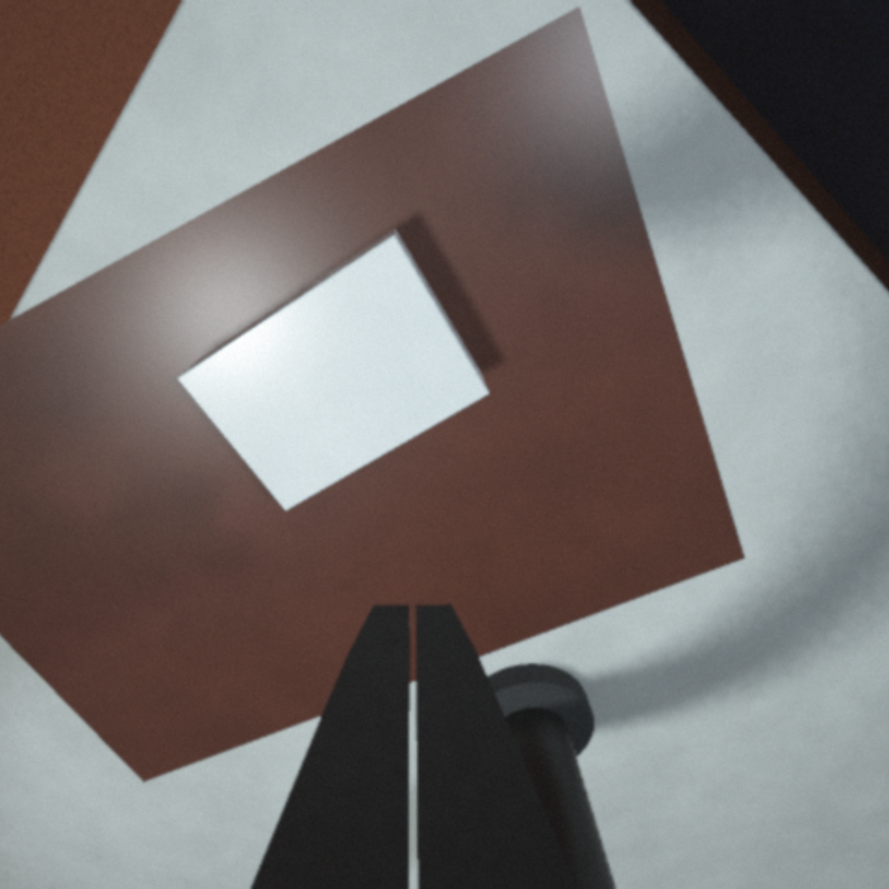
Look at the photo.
How far left/right must the TCP travel to sit in line with the box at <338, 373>? Answer in a sentence.
Measured left/right from the fingertips, the box sits 0.036 m left.
what correction lines the end effector up with the spot at <334, 676>? horizontal and vertical
Answer in a sentence.
Aligning the claw with the spot at <334, 676> in the end effector's frame takes 0.054 m left and 0.243 m down.
What advance is still needed to bring the fingertips level with the box? Answer in a sentence.
Only counting the approach direction, the box is forward of the fingertip plane by 0.194 m.
What is the lateral distance, with direction, from the gripper tips to the spot at <54, 495>? Answer in a sentence.
Measured sideways from the fingers, the position of the spot at <54, 495> is 0.214 m left.
The spot at <391, 363>: nearer than 0.12 m to the end effector's fingertips? Yes or no?
No
What is the distance between the camera and the spot at <54, 495>? Answer in a sentence.
From the viewpoint of this photo, the spot at <54, 495> is 0.360 m away.
